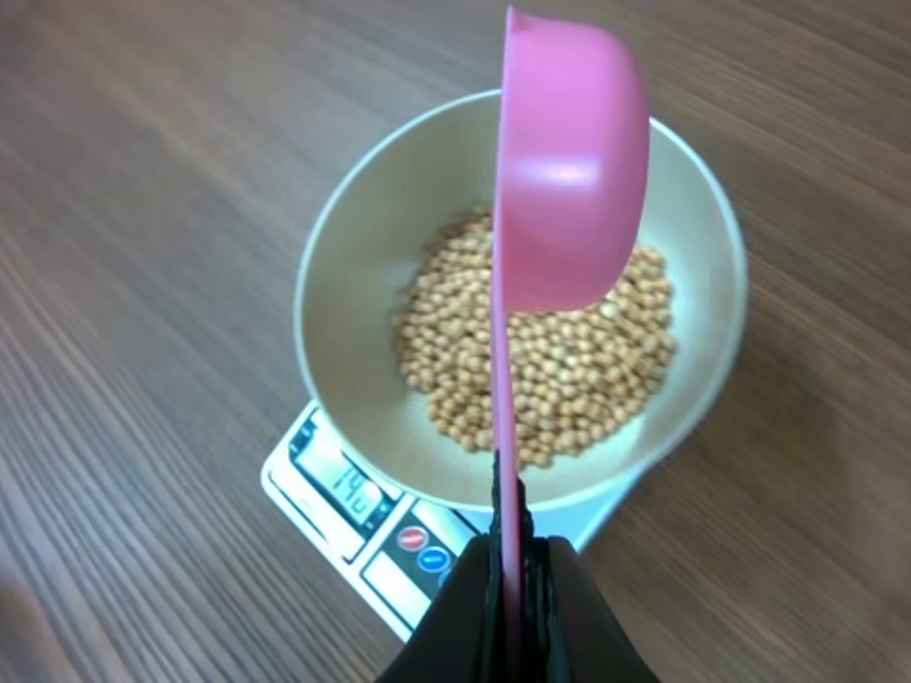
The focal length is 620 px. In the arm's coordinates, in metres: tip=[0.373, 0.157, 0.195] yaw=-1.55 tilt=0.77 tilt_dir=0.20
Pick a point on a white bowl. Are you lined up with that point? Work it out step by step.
White bowl: at (420, 179)
Spot straight below the gripper: (519, 566)
Gap right in the image ≈ -0.069 m
Gap up in the image ≈ 0.157 m
Image right, in the arm's axes = (cos(yaw), sin(yaw)) = (cos(-1.55), sin(-1.55)) = (0.021, -1.000)
Image up, in the arm's axes = (-sin(yaw), cos(yaw)) = (1.000, 0.021)
Move = gap right × image right + gap up × image up = -0.069 × (0.021, -1.000) + 0.157 × (1.000, 0.021) = (0.156, 0.072) m
Goal = tip + move = (0.373, 0.157) + (0.156, 0.072) = (0.529, 0.229) m
Length of the move = √(0.156² + 0.072²) = 0.172 m
Lined up (within 0.02 m)? 0.172 ≥ 0.02, so no
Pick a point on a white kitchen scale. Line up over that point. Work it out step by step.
White kitchen scale: at (390, 537)
Spot straight below the gripper: (519, 566)
Gap right in the image ≈ -0.095 m
Gap up in the image ≈ 0.006 m
Image right, in the arm's axes = (cos(yaw), sin(yaw)) = (cos(-1.55), sin(-1.55)) = (0.021, -1.000)
Image up, in the arm's axes = (-sin(yaw), cos(yaw)) = (1.000, 0.021)
Move = gap right × image right + gap up × image up = -0.095 × (0.021, -1.000) + 0.006 × (1.000, 0.021) = (0.004, 0.095) m
Goal = tip + move = (0.373, 0.157) + (0.004, 0.095) = (0.377, 0.252) m
Length of the move = √(0.004² + 0.095²) = 0.095 m
Lined up before the move (within 0.02 m)? 0.095 ≥ 0.02, so no
